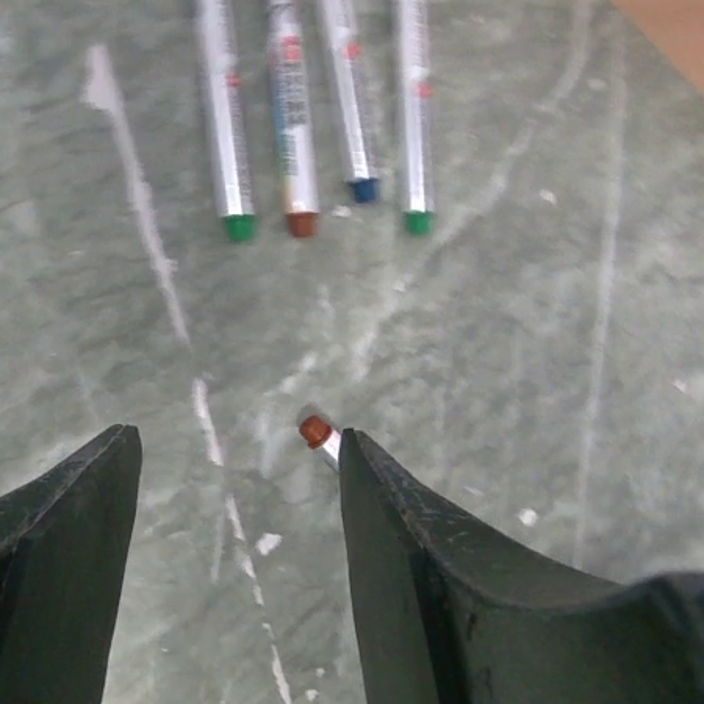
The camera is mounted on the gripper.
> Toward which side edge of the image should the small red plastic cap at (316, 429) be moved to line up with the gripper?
left
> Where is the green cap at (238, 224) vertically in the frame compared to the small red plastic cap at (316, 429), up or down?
up
